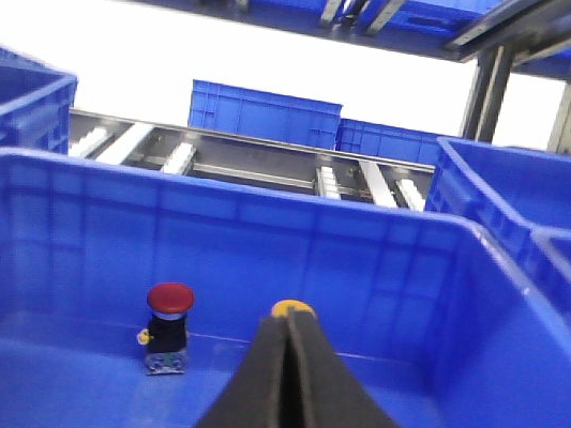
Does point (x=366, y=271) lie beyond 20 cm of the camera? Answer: yes
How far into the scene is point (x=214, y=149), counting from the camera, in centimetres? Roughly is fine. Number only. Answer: 116
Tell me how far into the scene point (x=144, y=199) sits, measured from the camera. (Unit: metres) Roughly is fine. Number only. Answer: 0.45
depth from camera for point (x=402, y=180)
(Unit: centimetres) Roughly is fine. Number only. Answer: 115
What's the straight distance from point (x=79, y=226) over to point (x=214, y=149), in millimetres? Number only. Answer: 712
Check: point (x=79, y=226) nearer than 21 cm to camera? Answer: no
